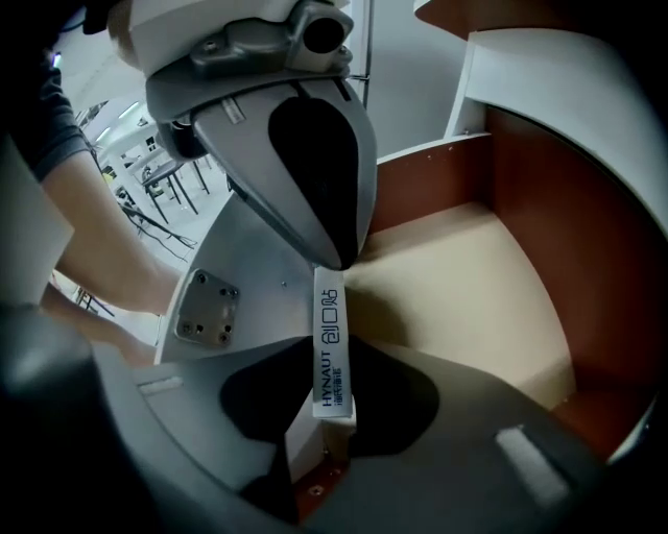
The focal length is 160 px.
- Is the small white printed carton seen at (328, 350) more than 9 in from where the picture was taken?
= no
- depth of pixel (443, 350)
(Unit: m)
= 0.123
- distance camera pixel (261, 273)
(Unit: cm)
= 12.9
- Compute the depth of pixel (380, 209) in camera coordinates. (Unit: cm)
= 19.9
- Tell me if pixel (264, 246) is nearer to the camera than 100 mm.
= no
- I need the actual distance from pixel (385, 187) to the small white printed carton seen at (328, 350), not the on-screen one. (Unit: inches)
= 7.0
